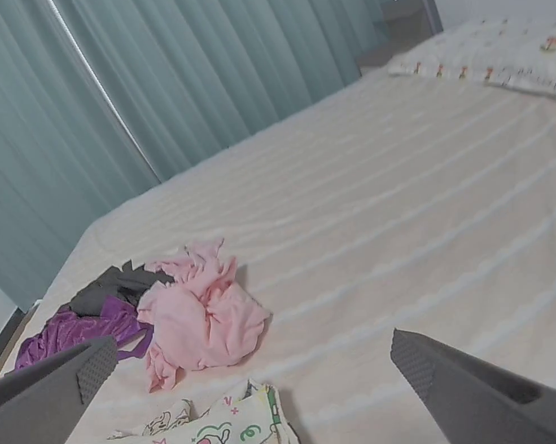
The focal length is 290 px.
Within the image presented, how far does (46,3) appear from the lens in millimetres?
930

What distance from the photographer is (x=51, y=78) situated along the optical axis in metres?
1.13

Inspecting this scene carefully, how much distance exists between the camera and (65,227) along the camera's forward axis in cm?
154.7

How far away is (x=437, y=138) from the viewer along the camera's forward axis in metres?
0.58

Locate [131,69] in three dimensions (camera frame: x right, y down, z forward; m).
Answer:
(-0.730, -0.762, 1.232)

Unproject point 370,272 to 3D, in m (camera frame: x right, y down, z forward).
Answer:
(0.131, 0.072, 0.407)

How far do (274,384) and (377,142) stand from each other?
579 mm

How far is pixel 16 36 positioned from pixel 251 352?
1.81 m

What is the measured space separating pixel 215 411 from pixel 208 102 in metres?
1.42

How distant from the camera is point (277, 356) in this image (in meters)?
0.36

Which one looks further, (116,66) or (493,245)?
(116,66)

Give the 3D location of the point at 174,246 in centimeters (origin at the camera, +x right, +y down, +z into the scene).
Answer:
(-26.5, 6.6, 72.0)

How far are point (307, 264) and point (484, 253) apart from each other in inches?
10.20

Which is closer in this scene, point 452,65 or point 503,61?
point 503,61

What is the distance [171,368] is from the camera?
0.37 m

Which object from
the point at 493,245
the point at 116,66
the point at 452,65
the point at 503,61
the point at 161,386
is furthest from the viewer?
the point at 116,66

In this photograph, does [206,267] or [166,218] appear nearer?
[206,267]

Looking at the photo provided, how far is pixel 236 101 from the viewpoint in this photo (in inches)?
56.46

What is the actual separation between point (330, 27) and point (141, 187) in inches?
54.33

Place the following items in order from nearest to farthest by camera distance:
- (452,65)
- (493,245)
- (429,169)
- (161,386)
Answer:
(493,245)
(161,386)
(429,169)
(452,65)

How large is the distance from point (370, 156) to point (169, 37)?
3.906ft

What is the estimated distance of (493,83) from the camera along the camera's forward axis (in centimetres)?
62.3

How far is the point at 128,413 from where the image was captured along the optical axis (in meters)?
0.36
